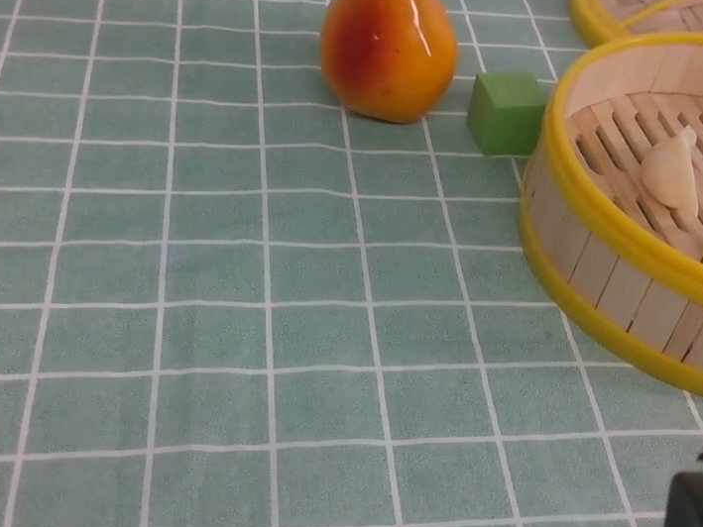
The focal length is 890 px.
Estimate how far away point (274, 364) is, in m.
0.393
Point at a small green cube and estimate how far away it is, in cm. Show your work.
Location: (508, 97)
Edge pixels: (505, 154), (508, 72)
Size in pixels = sqrt((508 - 505)^2 + (154 - 72)^2) = 82 px
Real size: about 4.7 cm
Depth = focal length * real size / size in pixels = 890 * 4.7 / 82 = 51.0 cm
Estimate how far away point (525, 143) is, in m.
0.517
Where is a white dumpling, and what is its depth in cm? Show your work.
Location: (666, 169)
Edge pixels: (641, 174), (693, 172)
Size in pixels = sqrt((693 - 641)^2 + (174 - 172)^2) = 52 px
Real size: about 2.6 cm
Depth = focal length * real size / size in pixels = 890 * 2.6 / 52 = 44.5 cm
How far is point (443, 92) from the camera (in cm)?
51.9
